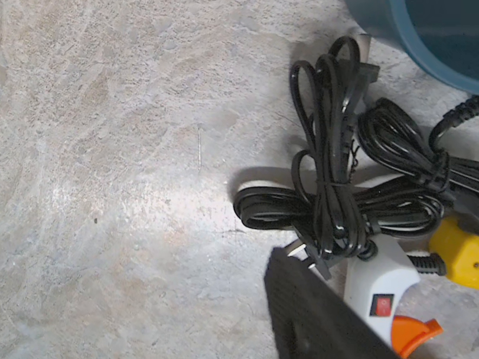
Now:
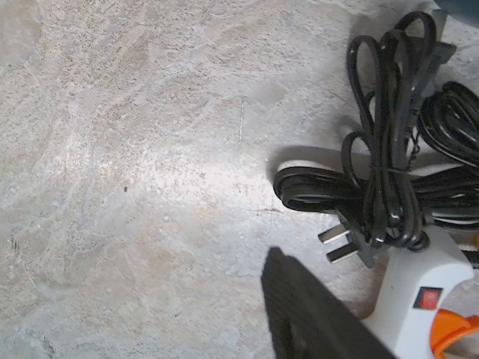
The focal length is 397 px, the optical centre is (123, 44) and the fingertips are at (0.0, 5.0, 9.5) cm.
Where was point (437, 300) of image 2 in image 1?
[391, 306]
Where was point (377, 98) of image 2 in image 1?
[316, 117]
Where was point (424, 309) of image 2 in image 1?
[380, 316]
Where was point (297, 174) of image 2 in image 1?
[255, 194]
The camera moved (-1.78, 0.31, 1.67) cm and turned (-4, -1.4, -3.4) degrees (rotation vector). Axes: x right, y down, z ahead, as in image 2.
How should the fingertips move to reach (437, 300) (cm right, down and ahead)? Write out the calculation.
In image 1: (391, 306)
Lens distortion: small
With the camera's turn undone = (391, 306) rotated by (4, 1.4, 3.4) degrees = (378, 287)
Disparity in x = 378 − 437 = -59 px
Pixels from centre = 378 − 123 = 255 px
Depth = (focal length × move right − pixels from centre × move ahead) ÷ disparity = (397 × (-1.78) − 255 × 1.67) ÷ (-59) = (-706.66 − 425.85) ÷ (-59) = -1132.51 ÷ (-59) = 19.2 cm
Right of the camera ≈ 15.3 cm
Down from the camera ≈ 11.6 cm
From the fingertips = (right, down, depth) − fingertips = (15.3, 11.6, 19.2) − (0.0, 5.0, 9.5) = (15.3, 6.6, 9.7) cm
Between the fingers? no
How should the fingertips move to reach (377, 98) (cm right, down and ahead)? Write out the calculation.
In image 1: (316, 117)
Lens distortion: small
With the camera's turn undone = (316, 117) rotated by (4, 1.4, 3.4) degrees = (322, 101)
Disparity in x = 322 − 377 = -55 px
Pixels from centre = 322 − 123 = 199 px
Depth = (focal length × move right − pixels from centre × move ahead) ÷ disparity = (397 × (-1.78) − 199 × 1.67) ÷ (-55) = (-706.66 − 332.33) ÷ (-55) = -1038.99 ÷ (-55) = 18.9 cm
Right of the camera ≈ 12.1 cm
Down from the camera ≈ 2.4 cm
From the fingertips = (right, down, depth) − fingertips = (12.1, 2.4, 18.9) − (0.0, 5.0, 9.5) = (12.1, -2.6, 9.4) cm
Between the fingers? no
